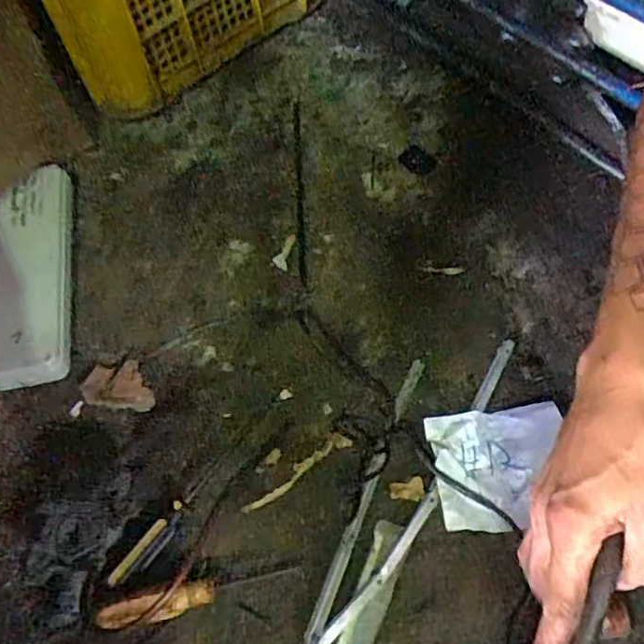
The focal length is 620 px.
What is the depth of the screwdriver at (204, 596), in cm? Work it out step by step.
Edges: (97, 611), (297, 572)
Physical size across the view ≈ 16.8 cm
Size in the image = √((297 − 97)² + (611 − 572)²) = 204 px
Distance from the camera = focal length × physical size / size in the image = 620 × 16.8 / 204 = 51.1 cm
